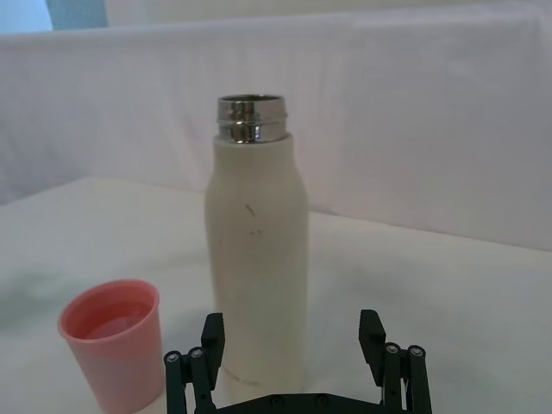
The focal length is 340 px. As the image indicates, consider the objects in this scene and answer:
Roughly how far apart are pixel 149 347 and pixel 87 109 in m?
0.63

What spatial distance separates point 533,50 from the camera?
0.38 metres

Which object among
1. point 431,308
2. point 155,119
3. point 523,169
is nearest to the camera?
point 431,308

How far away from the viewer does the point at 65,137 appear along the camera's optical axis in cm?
76.0

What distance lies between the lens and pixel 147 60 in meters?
0.59

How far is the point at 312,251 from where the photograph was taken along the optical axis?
0.47m

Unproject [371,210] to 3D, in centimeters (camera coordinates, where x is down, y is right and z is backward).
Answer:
(-0.4, 14.6, -53.6)

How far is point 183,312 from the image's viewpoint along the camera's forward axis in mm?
360

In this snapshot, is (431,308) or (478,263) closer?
(431,308)

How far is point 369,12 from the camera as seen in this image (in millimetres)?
437

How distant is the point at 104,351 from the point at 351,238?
0.36m

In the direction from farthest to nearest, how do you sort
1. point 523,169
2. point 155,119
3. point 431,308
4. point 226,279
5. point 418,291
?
point 155,119, point 523,169, point 418,291, point 431,308, point 226,279

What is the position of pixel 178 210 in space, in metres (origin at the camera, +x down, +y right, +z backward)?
(-0.003, -0.177, -0.604)

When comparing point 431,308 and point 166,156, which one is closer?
point 431,308

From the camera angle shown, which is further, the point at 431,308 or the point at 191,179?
the point at 191,179

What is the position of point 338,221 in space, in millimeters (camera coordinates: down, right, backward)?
(14, 98, -555)

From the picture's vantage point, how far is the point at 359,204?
541 millimetres

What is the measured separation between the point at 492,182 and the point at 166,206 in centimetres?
52.1

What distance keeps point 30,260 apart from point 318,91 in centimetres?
46.7

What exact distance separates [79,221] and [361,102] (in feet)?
1.62

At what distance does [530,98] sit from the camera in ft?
1.29

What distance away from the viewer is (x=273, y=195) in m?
0.19

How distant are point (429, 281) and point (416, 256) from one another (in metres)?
0.06
